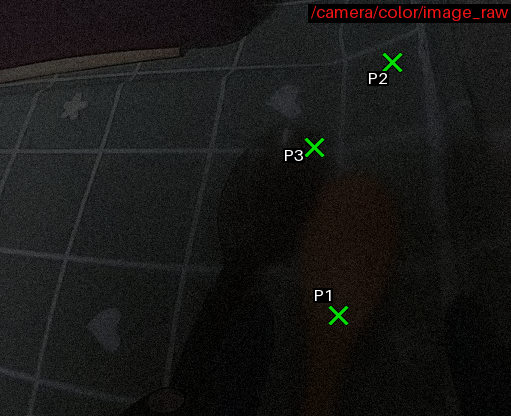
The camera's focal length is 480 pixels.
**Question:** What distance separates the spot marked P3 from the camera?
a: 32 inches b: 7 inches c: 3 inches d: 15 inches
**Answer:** b: 7 inches

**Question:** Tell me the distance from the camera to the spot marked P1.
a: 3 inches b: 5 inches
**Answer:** b: 5 inches

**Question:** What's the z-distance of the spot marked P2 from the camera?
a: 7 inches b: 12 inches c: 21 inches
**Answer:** a: 7 inches

